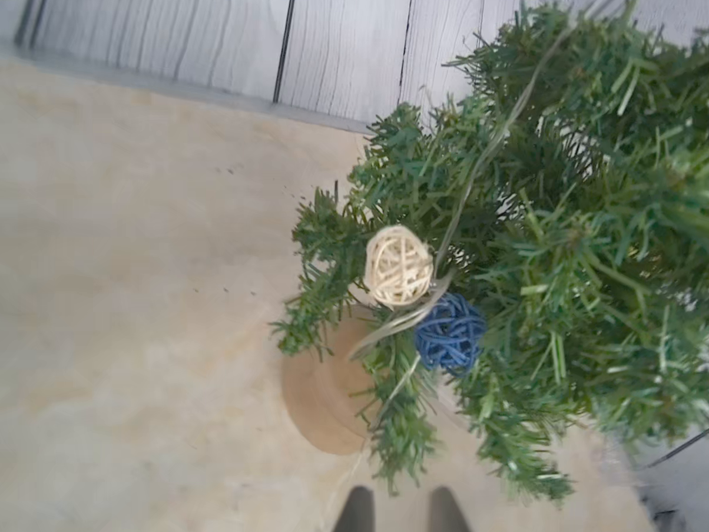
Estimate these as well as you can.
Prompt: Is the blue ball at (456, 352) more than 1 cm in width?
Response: yes

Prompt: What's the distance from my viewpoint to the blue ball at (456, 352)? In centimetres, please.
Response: 14.2 cm

